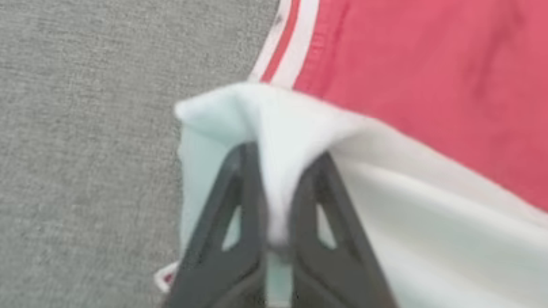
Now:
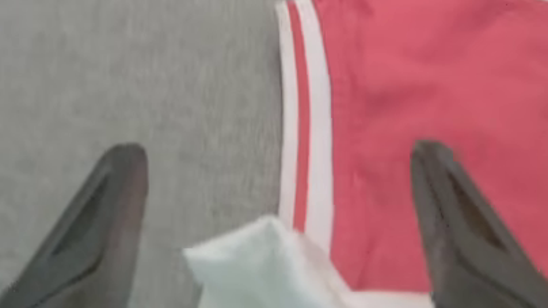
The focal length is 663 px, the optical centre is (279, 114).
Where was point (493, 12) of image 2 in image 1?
out of view
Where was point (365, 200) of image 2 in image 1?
out of view
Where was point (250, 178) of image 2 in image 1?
out of view
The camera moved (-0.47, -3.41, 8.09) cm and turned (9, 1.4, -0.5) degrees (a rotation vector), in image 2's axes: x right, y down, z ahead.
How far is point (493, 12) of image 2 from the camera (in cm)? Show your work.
In image 1: out of view, so can't triangulate
Estimated depth ≈ 23.6 cm
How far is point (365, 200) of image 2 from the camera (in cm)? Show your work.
In image 1: out of view, so can't triangulate
Estimated depth ≈ 17.9 cm
